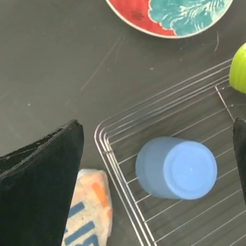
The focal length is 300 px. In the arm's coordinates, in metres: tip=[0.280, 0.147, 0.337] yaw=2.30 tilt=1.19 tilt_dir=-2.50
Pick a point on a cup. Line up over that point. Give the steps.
Cup: at (176, 168)
Where the gripper would land: (113, 161)
Offset right in the image ≈ 0.056 m
Offset up in the image ≈ -0.014 m
Image right, in the arm's axes = (cos(yaw), sin(yaw)) = (cos(2.30), sin(2.30)) = (-0.666, 0.746)
Image up, in the arm's axes = (-sin(yaw), cos(yaw)) = (-0.746, -0.666)
Move = offset right * image right + offset up * image up = 0.056 * (-0.666, 0.746) + (-0.014) * (-0.746, -0.666) = (-0.027, 0.051) m
Target = tip + move = (0.280, 0.147) + (-0.027, 0.051) = (0.253, 0.198) m
Length of the move = sqrt((-0.027)^2 + 0.051^2) = 0.058 m
Lined up to begin with (within 0.02 m)? 0.058 >= 0.02, so no
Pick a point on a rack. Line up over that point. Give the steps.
Rack: at (99, 133)
Where the gripper would land: (113, 161)
Offset right in the image ≈ -0.023 m
Offset up in the image ≈ 0.042 m
Image right, in the arm's axes = (cos(yaw), sin(yaw)) = (cos(2.30), sin(2.30)) = (-0.666, 0.746)
Image up, in the arm's axes = (-sin(yaw), cos(yaw)) = (-0.746, -0.666)
Move = offset right * image right + offset up * image up = -0.023 * (-0.666, 0.746) + 0.042 * (-0.746, -0.666) = (-0.016, -0.045) m
Target = tip + move = (0.280, 0.147) + (-0.016, -0.045) = (0.264, 0.102) m
Length of the move = sqrt((-0.016)^2 + (-0.045)^2) = 0.048 m
Lined up to begin with (within 0.02 m)? 0.048 >= 0.02, so no
